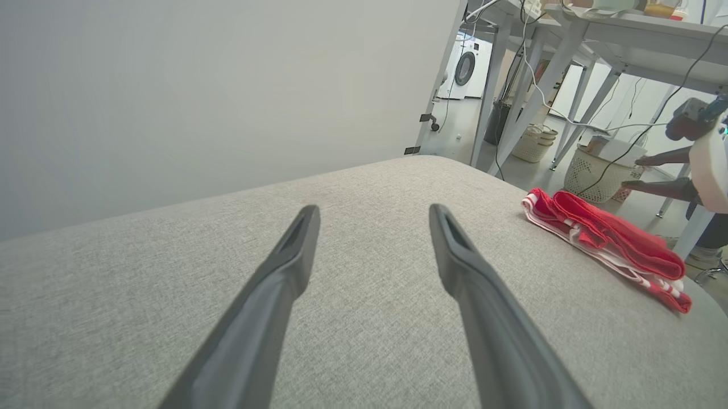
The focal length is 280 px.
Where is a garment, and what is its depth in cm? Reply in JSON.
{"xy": [609, 238], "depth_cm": 30.3}
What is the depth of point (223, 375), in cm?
5.2
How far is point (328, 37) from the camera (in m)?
0.47
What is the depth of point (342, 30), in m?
0.48
